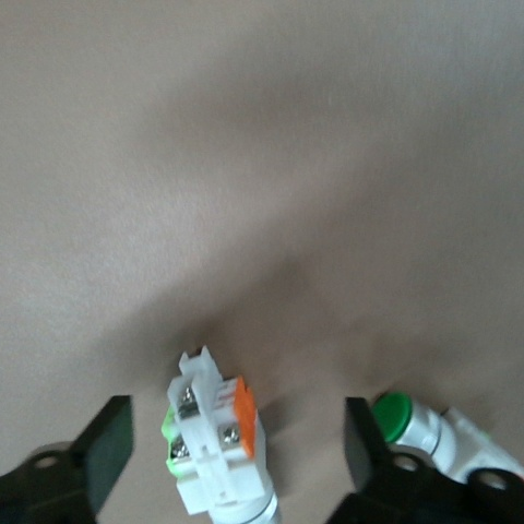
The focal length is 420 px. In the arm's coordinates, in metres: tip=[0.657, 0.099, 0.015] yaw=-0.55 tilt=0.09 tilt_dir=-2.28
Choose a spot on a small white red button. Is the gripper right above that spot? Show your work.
Small white red button: at (213, 438)
Going straight down, the gripper lands at: (238, 426)
Gap right in the picture ≈ -0.007 m
Gap up in the picture ≈ 0.005 m, after correcting for the viewing angle (in raw pixels, the point is below the landing spot)
Picture right, in the arm's axes = (cos(yaw), sin(yaw)) = (cos(-0.55), sin(-0.55)) = (0.853, -0.523)
Picture up, in the arm's axes = (-sin(yaw), cos(yaw)) = (0.523, 0.853)
Move = gap right × picture right + gap up × picture up = -0.007 × (0.853, -0.523) + 0.005 × (0.523, 0.853) = (-0.003, 0.008) m
Goal = tip + move = (0.657, 0.099) + (-0.003, 0.008) = (0.654, 0.107) m
Length of the move = √((-0.003)² + 0.008²) = 0.009 m
Lined up (within 0.02 m)? 0.009 < 0.02, so yes
